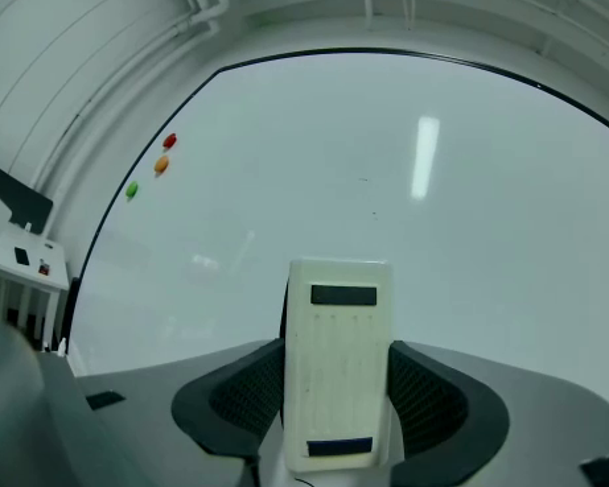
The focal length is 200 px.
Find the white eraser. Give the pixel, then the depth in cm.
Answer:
[338,346], 8.2 cm

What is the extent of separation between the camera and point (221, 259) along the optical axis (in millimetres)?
172

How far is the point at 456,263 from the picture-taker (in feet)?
0.342

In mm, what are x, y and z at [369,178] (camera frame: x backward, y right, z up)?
(-148, 50, 52)

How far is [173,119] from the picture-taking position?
1.178 feet

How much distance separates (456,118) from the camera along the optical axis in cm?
13.8

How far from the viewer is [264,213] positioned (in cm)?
17.2

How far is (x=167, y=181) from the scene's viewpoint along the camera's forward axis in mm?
261

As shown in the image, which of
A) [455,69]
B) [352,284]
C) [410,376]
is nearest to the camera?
[410,376]

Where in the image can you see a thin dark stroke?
[307, 486]

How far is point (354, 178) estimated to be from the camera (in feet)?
0.499

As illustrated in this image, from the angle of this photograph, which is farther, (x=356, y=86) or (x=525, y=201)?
(x=356, y=86)

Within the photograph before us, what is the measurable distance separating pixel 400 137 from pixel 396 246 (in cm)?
10.4

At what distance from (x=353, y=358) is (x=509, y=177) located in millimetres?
178

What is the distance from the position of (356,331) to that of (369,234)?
0.235ft

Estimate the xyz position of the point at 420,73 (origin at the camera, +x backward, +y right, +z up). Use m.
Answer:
(-0.175, 0.134, 0.216)

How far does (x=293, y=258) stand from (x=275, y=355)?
7.5 centimetres

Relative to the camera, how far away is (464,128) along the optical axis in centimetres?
13.2

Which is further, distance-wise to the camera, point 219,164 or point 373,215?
point 219,164
